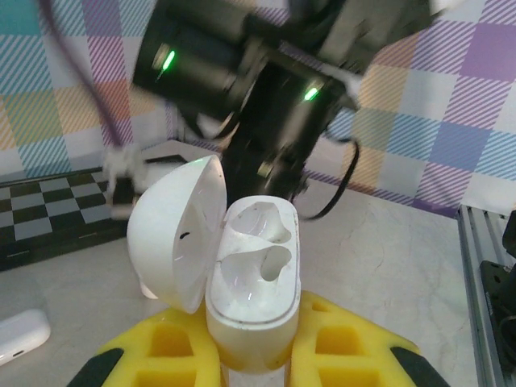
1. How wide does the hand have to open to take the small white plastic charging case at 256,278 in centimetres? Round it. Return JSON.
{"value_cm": 4}
